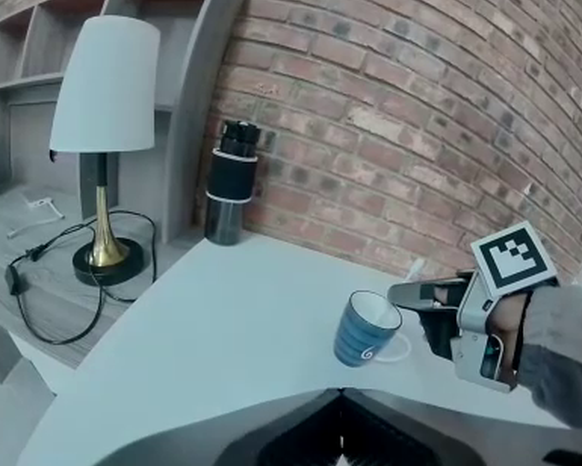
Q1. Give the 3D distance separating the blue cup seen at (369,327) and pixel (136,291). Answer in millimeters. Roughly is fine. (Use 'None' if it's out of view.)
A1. Looks like 366 mm.

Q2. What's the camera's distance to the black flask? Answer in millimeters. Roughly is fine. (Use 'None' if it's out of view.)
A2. Maybe 445 mm.

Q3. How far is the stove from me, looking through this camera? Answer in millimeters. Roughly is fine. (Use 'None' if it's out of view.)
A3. None

